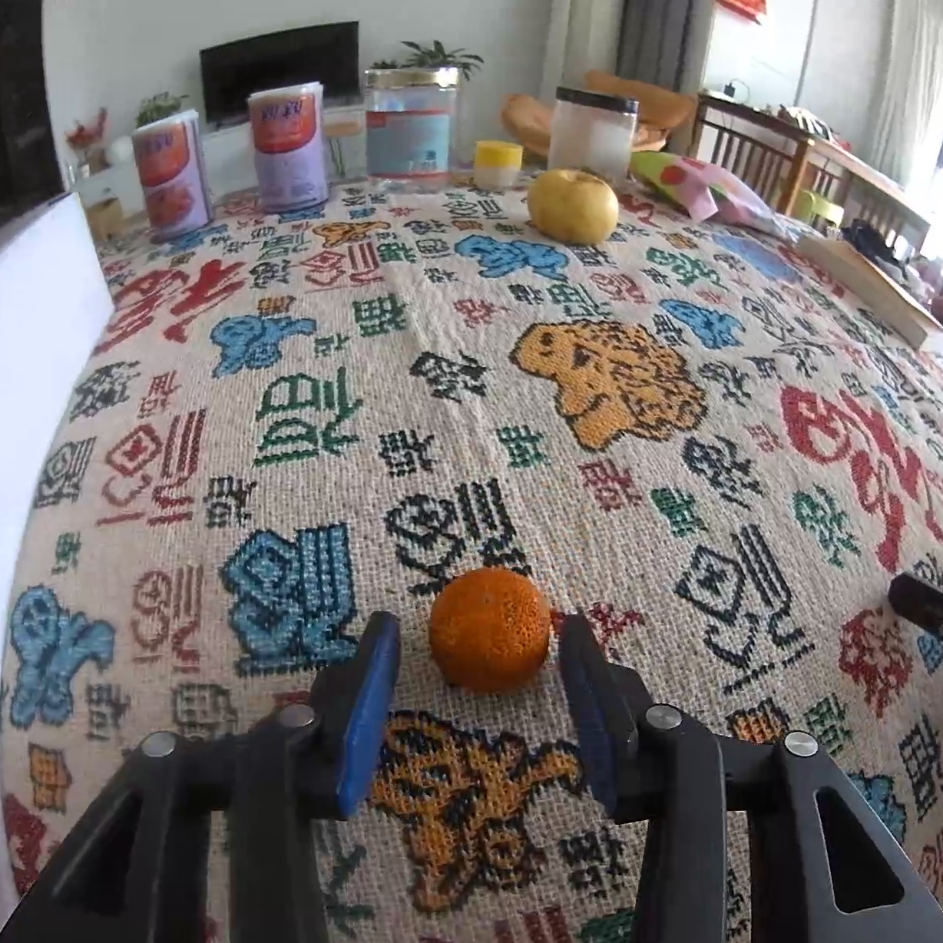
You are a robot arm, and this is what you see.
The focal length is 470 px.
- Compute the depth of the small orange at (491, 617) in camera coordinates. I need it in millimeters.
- 105 mm.
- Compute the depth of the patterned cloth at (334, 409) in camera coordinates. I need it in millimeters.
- 183 mm.
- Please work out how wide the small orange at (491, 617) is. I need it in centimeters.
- 2.8 cm.
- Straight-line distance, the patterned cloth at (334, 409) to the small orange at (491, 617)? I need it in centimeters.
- 11.7 cm.
